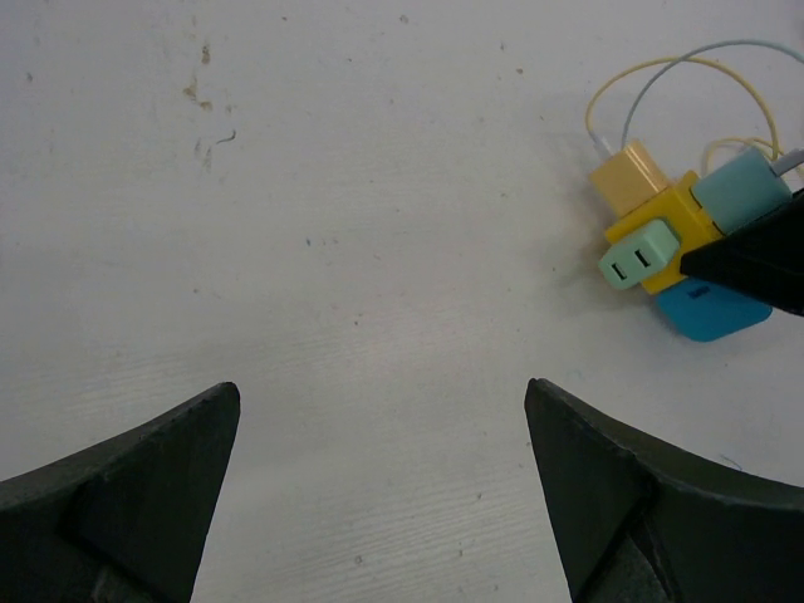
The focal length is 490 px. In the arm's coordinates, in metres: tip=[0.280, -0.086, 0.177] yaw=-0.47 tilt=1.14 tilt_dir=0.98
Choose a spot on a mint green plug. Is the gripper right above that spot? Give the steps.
Mint green plug: pixel (643, 254)
Going straight down, the gripper lands at: (322, 416)
Offset right in the image ≈ 0.200 m
Offset up in the image ≈ 0.105 m
Image right, in the arm's axes = (cos(yaw), sin(yaw)) = (cos(-0.47), sin(-0.47)) = (0.892, -0.453)
Image up, in the arm's axes = (-sin(yaw), cos(yaw)) = (0.453, 0.892)
Move = offset right × image right + offset up × image up = 0.200 × (0.892, -0.453) + 0.105 × (0.453, 0.892) = (0.226, 0.003) m
Target = tip + move = (0.280, -0.086) + (0.226, 0.003) = (0.506, -0.083) m
Distance to move = √(0.226² + 0.003²) = 0.226 m
Lined up (within 0.02 m)? 0.226 ≥ 0.02, so no
